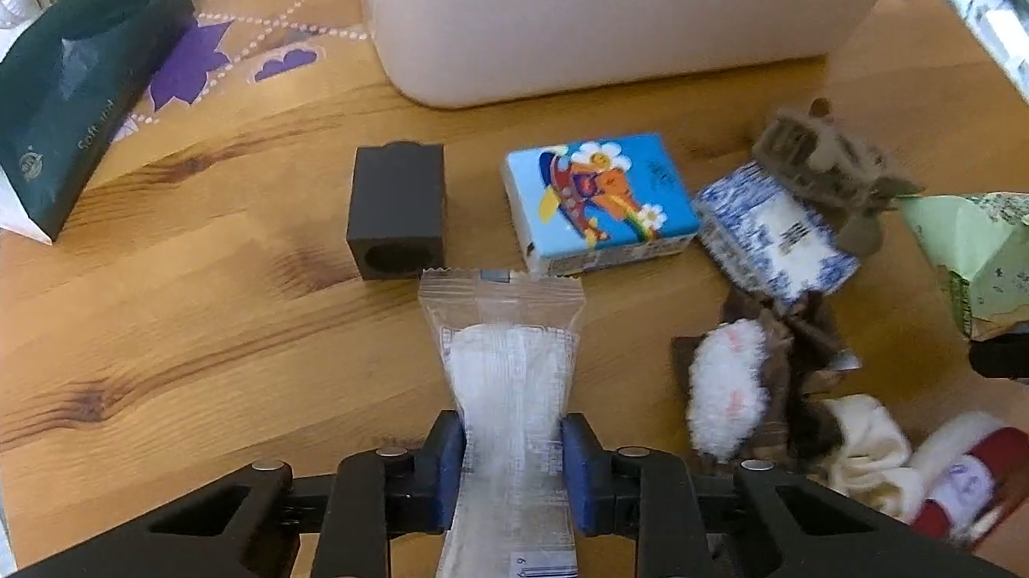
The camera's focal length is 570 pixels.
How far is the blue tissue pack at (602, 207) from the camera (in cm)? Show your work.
Physical span ≈ 5.0 cm
Endpoints: (589, 140), (614, 265)
Span in the image = √((614 − 589)² + (265 − 140)²) = 127 px
Depth = focal length × physical span ÷ span in the image = 570 × 5.0 ÷ 127 = 22.4 cm
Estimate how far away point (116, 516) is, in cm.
15.2
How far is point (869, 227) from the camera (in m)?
0.20
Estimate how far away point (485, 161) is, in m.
0.24
